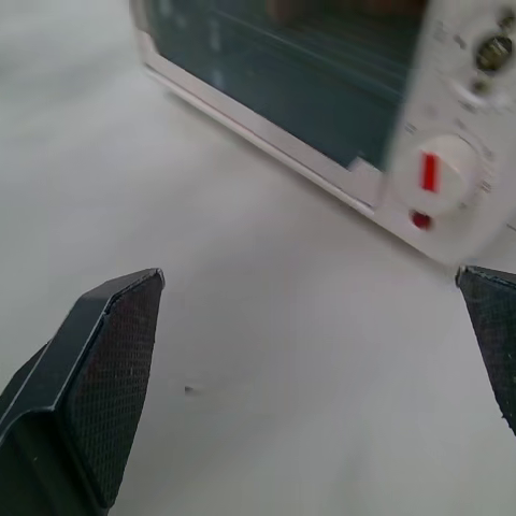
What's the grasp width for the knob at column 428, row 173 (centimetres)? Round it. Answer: 4 cm
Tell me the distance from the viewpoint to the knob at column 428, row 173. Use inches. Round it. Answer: 8 in
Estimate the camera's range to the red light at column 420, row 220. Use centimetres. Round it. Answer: 23 cm
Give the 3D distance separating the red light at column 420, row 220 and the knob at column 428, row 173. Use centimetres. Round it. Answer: 4 cm
